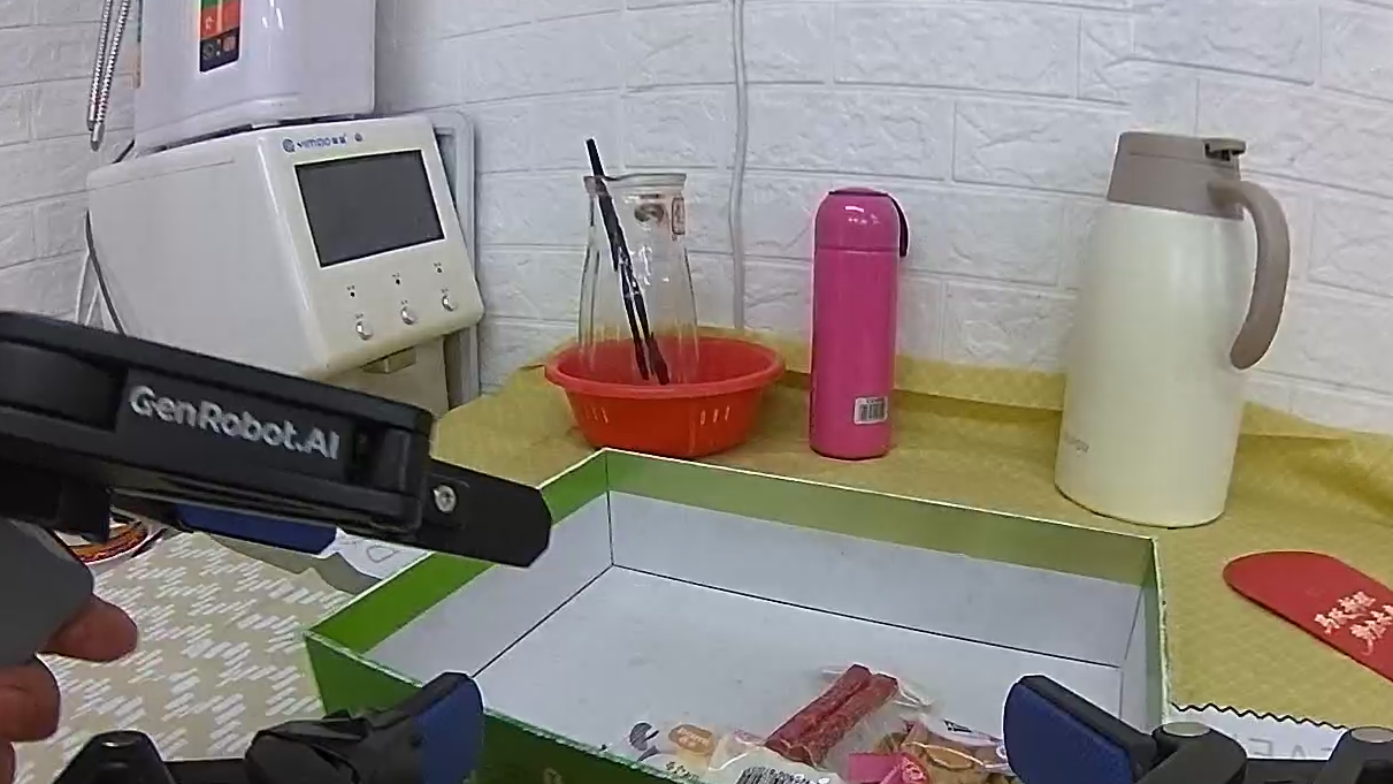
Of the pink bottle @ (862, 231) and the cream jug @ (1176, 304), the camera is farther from the pink bottle.
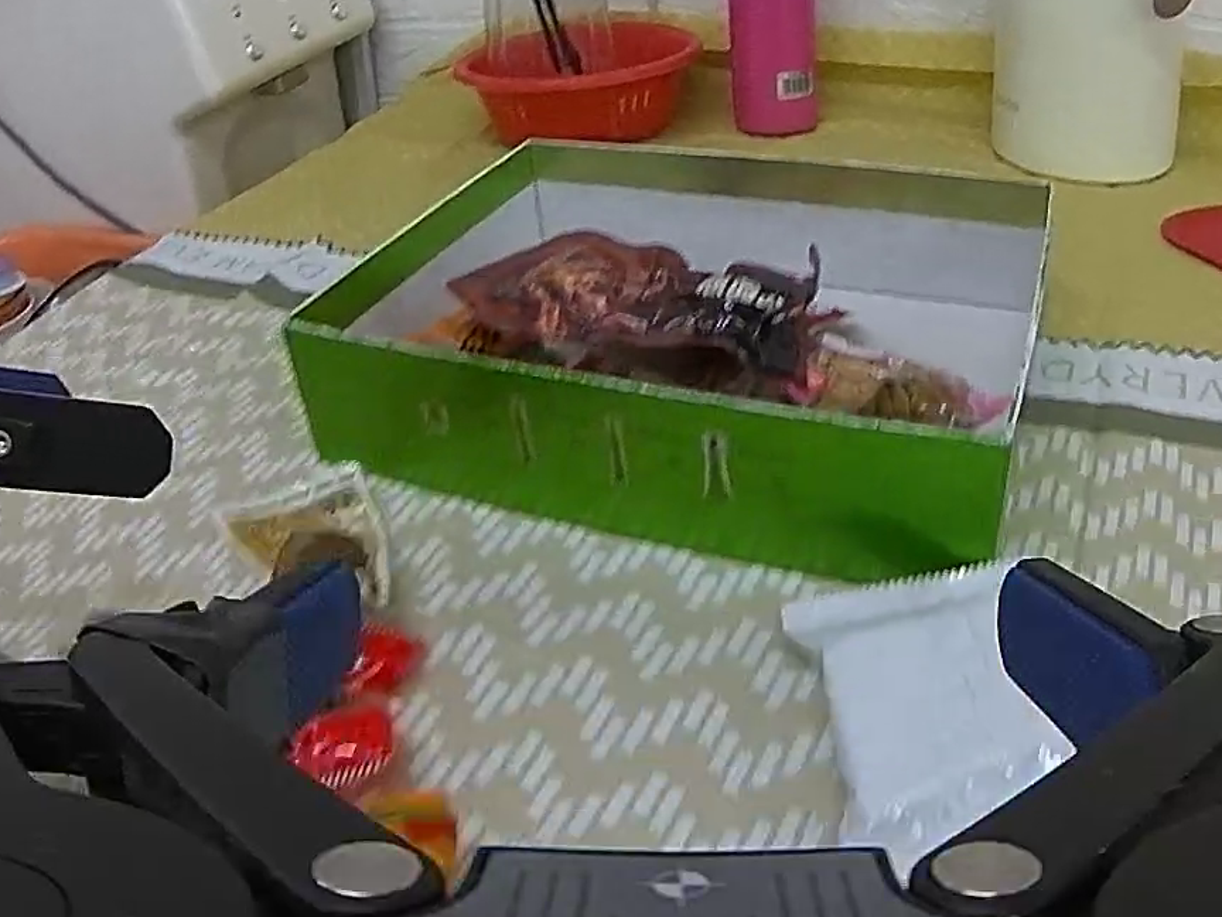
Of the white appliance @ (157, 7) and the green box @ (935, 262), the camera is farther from the white appliance.
